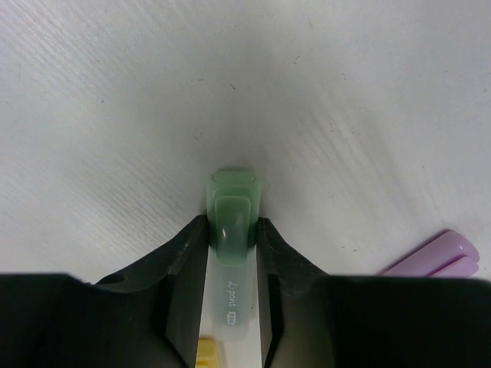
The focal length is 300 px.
(1) Find the real distance, not the image one, between the point at (253, 202) and the green highlighter seen at (231, 254). Use mm.
Solution: 28 millimeters
(2) Along the viewing direction, how far away is the point at (292, 160) (mm)?
Solution: 132 millimeters
(3) Range to the green highlighter seen at (231, 254) (mm)?
Solution: 140 millimeters
(4) Give an estimate of the distance between the point at (19, 155) and the point at (395, 157). Use mm.
Solution: 164 millimeters
(5) So how far away from us is the point at (195, 211) in this picture (mm)?
Solution: 146 millimeters
